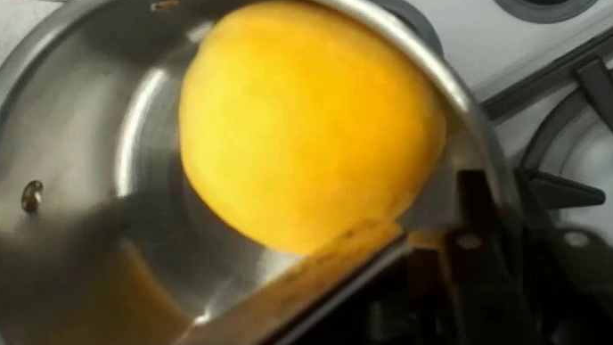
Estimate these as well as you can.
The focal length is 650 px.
| proximity winner the point at 529,17 vs the point at 280,307 | the point at 280,307 |
| distance the point at 584,71 to the point at 559,50 | 21 mm |
| distance camera to the point at 505,105 | 241 mm |
| camera depth of the point at 599,70 | 216 mm |
